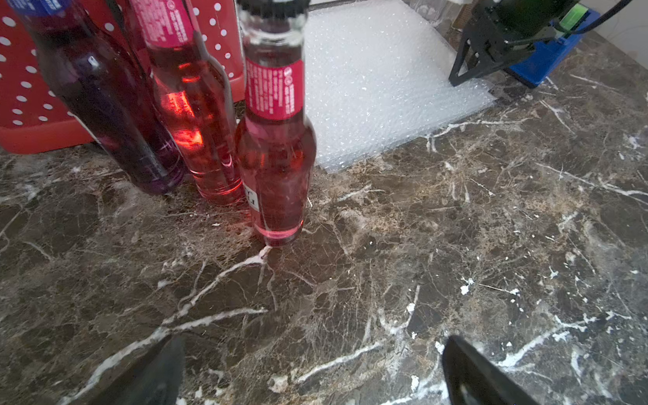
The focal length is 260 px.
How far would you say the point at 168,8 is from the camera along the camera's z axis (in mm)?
126

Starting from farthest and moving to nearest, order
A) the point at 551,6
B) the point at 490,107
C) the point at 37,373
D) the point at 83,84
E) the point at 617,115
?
the point at 617,115 → the point at 490,107 → the point at 551,6 → the point at 37,373 → the point at 83,84

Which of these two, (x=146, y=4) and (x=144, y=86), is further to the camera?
(x=144, y=86)

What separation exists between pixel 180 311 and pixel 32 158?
0.782 ft

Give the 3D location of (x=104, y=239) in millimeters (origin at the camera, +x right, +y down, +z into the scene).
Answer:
(-216, 34, 245)

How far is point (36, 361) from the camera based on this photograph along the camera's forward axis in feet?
0.65

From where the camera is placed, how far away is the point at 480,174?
34.9cm

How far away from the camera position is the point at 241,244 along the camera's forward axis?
26.3 centimetres

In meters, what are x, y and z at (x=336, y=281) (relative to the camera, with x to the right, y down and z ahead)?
(0.012, 0.074, 0.261)

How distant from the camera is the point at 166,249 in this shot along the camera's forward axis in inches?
9.84

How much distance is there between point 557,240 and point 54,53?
488 mm

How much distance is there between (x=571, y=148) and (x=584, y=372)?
0.29 metres

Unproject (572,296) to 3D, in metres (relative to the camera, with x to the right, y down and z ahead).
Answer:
(0.267, 0.095, 0.292)

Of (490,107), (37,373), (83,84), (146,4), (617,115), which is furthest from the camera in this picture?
(617,115)

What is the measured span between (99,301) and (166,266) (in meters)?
0.06

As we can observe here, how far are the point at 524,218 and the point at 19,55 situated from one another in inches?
20.57

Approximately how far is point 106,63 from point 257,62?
0.13 m

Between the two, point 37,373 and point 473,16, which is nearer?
point 37,373

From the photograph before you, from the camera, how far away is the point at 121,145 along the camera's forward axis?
0.673ft

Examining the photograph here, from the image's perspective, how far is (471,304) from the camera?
27.2cm

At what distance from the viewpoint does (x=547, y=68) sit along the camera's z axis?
42.2cm

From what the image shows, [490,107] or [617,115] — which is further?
[617,115]

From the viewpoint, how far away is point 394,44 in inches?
17.39
